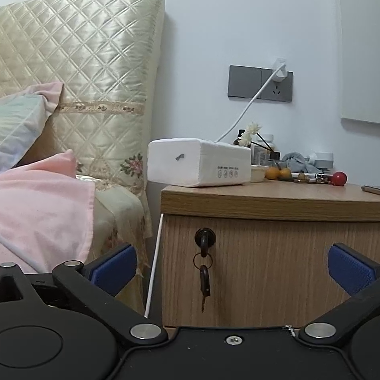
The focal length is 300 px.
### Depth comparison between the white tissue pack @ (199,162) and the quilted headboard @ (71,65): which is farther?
The quilted headboard

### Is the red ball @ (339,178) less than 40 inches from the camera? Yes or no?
Yes

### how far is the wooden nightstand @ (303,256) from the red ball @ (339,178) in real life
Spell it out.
Eleven inches

